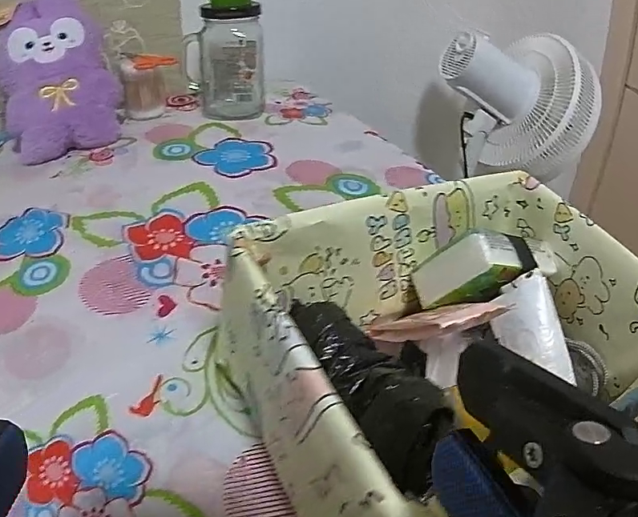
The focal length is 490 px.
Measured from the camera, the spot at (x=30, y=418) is 9.0 in away.
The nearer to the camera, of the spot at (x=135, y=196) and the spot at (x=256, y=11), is the spot at (x=135, y=196).
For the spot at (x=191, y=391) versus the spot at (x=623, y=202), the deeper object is the spot at (x=623, y=202).
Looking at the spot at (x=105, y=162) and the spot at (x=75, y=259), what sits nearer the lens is the spot at (x=75, y=259).
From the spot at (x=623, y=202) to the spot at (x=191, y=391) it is 48.9 in.
